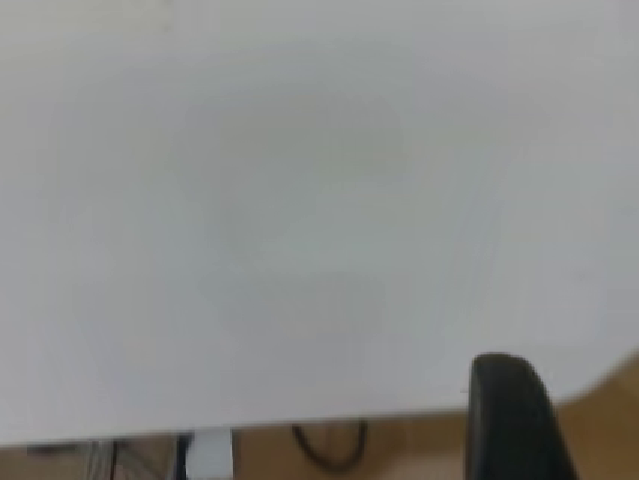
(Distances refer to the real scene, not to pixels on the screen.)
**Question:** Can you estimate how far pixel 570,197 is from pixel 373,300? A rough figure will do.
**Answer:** 119 millimetres

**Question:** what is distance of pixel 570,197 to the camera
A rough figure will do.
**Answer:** 492 millimetres

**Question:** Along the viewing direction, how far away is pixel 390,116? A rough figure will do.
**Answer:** 509 millimetres

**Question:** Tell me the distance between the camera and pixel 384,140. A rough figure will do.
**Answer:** 506 millimetres

